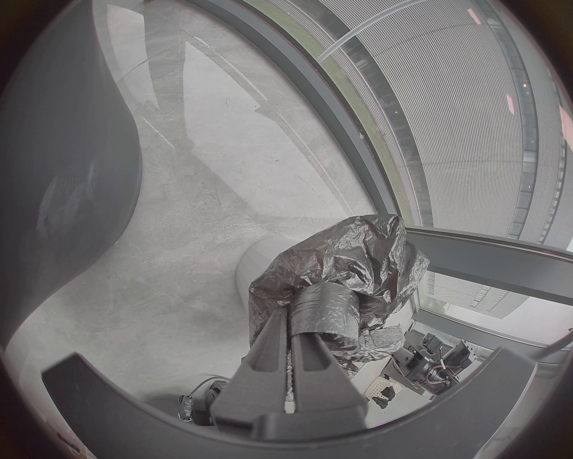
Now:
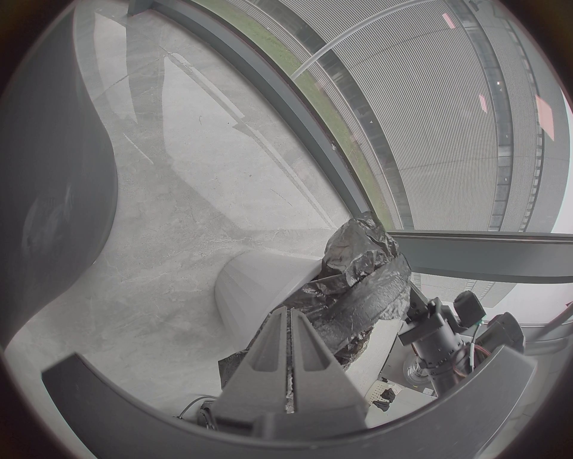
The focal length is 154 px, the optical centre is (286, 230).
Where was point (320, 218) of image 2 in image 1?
[343, 207]
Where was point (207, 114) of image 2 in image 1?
[234, 97]
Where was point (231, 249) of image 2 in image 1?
[255, 233]
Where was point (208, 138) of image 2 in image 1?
[234, 121]
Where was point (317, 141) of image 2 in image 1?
[345, 129]
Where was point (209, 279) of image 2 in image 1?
[231, 262]
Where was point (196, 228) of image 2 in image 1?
[221, 211]
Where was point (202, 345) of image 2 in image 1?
[219, 327]
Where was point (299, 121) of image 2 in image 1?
[327, 107]
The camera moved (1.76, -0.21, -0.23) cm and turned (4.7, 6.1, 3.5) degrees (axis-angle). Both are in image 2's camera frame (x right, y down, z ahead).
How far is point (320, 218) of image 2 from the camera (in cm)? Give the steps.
Same point in image 1: (343, 207)
Lens distortion: small
With the camera's turn undone = (343, 207) rotated by (-4.7, -6.1, -3.5) degrees = (324, 218)
Disparity in x = 324 - 320 = 4 px, too small to triangulate
Depth ≈ 49.4 cm
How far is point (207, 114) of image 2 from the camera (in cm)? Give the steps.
Same point in image 1: (234, 97)
Lens distortion: too large to triangulate
Depth ≈ 27.6 cm
